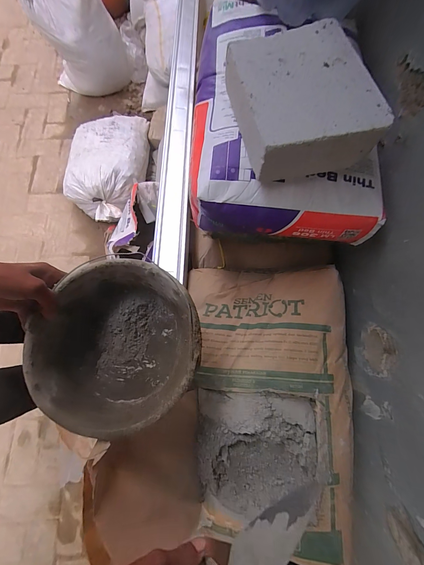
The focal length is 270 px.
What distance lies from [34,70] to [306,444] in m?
2.07

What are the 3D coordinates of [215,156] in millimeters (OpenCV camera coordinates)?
(7, -219, 462)

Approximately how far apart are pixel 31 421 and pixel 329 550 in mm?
980

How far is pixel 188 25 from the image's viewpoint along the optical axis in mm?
957

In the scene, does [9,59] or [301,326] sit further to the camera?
[9,59]

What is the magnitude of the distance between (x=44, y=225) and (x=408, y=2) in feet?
4.38

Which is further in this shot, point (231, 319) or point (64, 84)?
point (64, 84)

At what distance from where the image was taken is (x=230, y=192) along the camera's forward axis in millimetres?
449

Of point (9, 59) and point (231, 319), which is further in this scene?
point (9, 59)

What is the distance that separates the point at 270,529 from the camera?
1.185 ft

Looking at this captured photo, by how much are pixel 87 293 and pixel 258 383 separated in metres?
0.34

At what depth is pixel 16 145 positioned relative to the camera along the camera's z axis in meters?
1.27

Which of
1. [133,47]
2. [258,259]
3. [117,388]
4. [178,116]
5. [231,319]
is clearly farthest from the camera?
[133,47]

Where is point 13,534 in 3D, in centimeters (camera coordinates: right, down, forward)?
(-63.4, 80.4, 85.9)

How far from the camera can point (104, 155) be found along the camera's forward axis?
1.09 m

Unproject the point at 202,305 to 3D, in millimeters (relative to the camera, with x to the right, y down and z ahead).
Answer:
(-22, 52, 601)

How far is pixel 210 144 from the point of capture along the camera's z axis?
474 mm

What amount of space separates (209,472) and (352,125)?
1.979 ft

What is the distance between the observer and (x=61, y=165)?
1.24 metres

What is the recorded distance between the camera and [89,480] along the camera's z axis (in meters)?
0.36

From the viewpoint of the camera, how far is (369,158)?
465mm

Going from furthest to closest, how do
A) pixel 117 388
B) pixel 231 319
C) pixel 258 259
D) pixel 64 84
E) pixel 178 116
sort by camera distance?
1. pixel 64 84
2. pixel 178 116
3. pixel 258 259
4. pixel 231 319
5. pixel 117 388

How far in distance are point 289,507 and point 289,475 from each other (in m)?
0.11
